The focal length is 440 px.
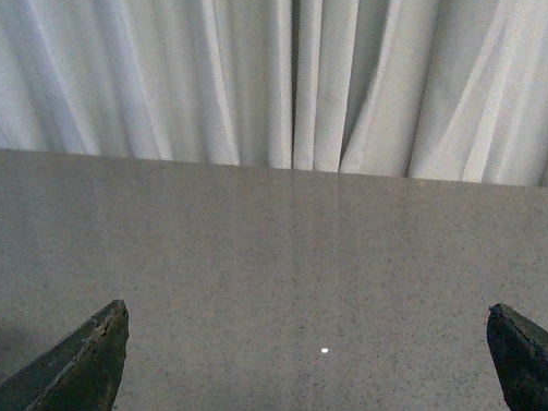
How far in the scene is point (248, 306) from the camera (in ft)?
1.411

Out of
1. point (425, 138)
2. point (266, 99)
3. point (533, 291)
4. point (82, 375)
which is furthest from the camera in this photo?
point (266, 99)

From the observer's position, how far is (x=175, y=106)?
0.699 meters

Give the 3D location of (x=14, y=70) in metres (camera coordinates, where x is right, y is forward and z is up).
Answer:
(-0.433, 0.724, 0.226)

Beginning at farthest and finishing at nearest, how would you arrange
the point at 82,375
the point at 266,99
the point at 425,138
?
the point at 266,99 > the point at 425,138 > the point at 82,375

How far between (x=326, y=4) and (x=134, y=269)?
1.258 feet

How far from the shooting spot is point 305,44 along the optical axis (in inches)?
21.77

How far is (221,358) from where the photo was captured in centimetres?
37.7

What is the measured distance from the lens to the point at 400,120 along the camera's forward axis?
0.612 meters

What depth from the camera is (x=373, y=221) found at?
0.548 m

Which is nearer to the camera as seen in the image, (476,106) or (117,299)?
(117,299)

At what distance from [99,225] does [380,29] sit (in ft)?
1.418

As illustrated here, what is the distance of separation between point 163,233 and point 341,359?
0.922 feet

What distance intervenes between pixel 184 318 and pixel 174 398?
0.287 feet

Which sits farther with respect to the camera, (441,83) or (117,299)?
(441,83)

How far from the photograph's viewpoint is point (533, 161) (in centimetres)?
60.3

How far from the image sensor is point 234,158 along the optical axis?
70.8cm

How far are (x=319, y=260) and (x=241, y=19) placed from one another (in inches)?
13.52

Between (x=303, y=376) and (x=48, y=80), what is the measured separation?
2.029ft

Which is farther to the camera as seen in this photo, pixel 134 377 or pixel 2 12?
pixel 2 12

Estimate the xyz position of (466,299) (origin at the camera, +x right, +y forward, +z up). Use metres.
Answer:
(0.190, 0.425, -0.093)

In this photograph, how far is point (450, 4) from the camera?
0.502m

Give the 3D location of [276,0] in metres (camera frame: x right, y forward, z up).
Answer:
(0.003, 0.537, 0.251)
